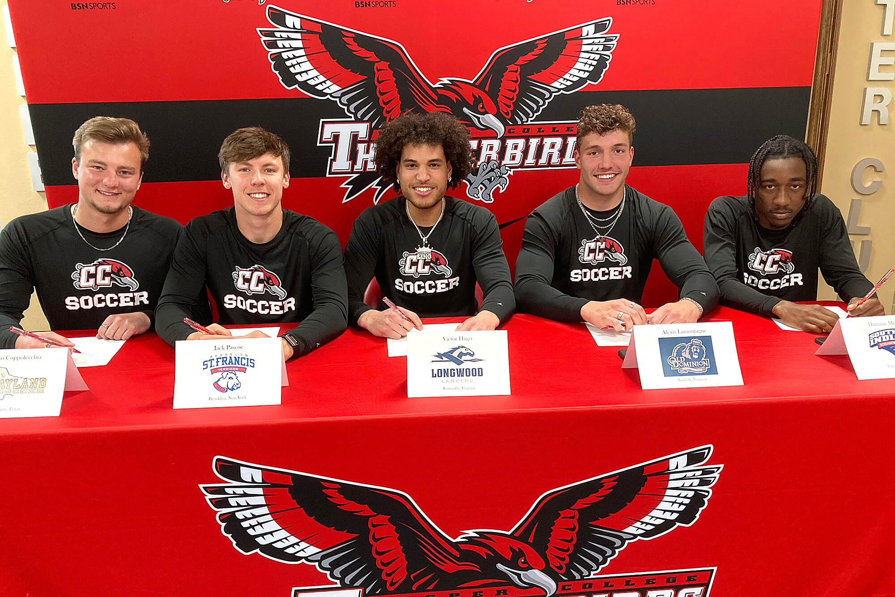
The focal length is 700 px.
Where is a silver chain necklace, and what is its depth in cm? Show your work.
Position in the image: (88, 242)
Edges: (74, 226), (129, 229)
Size in the image = √((129 − 74)² + (229 − 226)²) = 55 px
Physical size ≈ 14.3 cm
Depth = focal length × physical size / size in the image = 700 × 14.3 / 55 = 182.0 cm
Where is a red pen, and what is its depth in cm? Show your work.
Position in the image: (39, 338)
Edges: (9, 327), (79, 351)
Size in the image = √((79 − 9)² + (351 − 327)²) = 74 px
Physical size ≈ 15.2 cm
Depth = focal length × physical size / size in the image = 700 × 15.2 / 74 = 143.8 cm
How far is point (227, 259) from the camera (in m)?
1.699
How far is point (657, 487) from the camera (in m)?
1.246
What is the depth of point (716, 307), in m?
1.757
